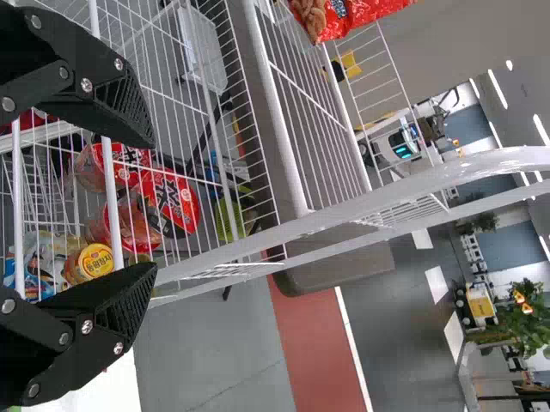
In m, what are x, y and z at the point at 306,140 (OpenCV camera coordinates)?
(0.031, -0.072, 0.382)

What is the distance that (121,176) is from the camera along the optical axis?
0.66 m

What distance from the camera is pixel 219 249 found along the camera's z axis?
33.7 cm

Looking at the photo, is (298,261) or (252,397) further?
(252,397)

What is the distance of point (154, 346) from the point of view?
1.20 metres

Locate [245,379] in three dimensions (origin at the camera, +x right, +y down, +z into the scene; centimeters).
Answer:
(-15.1, 79.5, 151.6)

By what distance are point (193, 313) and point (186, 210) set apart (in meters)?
0.89

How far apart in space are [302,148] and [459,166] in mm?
164

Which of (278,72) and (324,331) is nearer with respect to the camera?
(278,72)

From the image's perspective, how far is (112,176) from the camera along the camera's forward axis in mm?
459

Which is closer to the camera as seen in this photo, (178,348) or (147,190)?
(147,190)

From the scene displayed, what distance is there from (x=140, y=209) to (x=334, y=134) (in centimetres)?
35.4

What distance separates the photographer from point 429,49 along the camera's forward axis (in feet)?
5.62

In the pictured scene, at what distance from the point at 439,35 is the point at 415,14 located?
21.5 cm

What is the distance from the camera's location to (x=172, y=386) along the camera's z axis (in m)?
1.21

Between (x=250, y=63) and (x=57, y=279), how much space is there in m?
0.63

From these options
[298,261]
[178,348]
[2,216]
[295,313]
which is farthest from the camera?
[295,313]

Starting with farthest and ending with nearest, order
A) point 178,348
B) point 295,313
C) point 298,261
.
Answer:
point 295,313
point 178,348
point 298,261

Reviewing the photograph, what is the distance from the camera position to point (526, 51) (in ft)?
6.13

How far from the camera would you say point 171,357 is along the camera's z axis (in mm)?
1244

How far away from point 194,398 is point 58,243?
859 millimetres

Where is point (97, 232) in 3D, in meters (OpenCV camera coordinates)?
(-0.357, 0.056, 0.663)

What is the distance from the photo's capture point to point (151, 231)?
0.59 m
